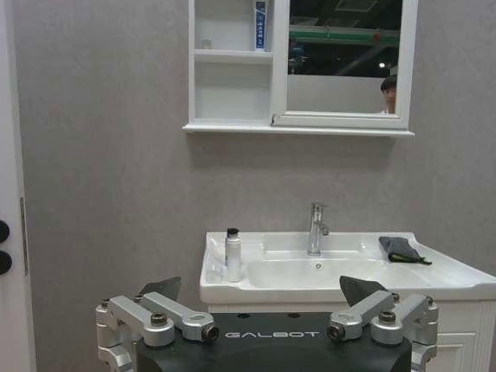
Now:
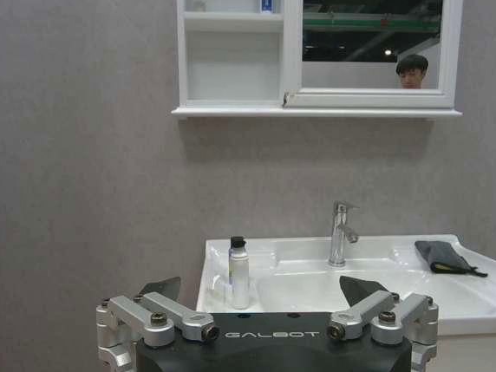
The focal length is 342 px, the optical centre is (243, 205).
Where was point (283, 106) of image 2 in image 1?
[271, 125]
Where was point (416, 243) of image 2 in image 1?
[380, 238]
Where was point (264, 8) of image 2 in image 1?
[257, 46]
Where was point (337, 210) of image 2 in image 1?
[314, 209]
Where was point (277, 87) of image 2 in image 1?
[267, 109]
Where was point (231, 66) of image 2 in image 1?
[230, 90]
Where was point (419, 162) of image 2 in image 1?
[383, 172]
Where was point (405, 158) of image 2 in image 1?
[372, 168]
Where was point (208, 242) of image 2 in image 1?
[208, 234]
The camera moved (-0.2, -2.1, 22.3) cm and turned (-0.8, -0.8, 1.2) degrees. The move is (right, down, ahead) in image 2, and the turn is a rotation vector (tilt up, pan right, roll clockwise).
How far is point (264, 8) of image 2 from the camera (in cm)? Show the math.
In image 1: (257, 46)
Lens distortion: small
Corrected for the turn = (257, 46) rotated by (0.8, 0.8, -1.2) degrees = (258, 40)
Shift in y = 40 - 8 = 32 px
Pixels from centre = 40 - 205 = -165 px
Depth = (focal length * move down - pixels from centre * move ahead) / shift = (342 * (-2.1) - (-165) * 22.3) / 32 = (-718.2 - (-3679.5)) / 32 = 2961.3 / 32 = 92.5 cm
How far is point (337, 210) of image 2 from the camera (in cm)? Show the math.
In image 1: (314, 209)
Lens distortion: small
Corrected for the turn = (314, 209) rotated by (0.8, 0.8, -1.2) degrees = (319, 203)
Shift in x = 319 - 337 = -18 px
Pixels from centre = 319 - 243 = 76 px
Depth = (focal length * move right - pixels from centre * move ahead) / shift = (342 * (-0.2) - 76 * 22.3) / (-18) = (-68.4 - 1694.8) / (-18) = -1763.2 / (-18) = 98.0 cm
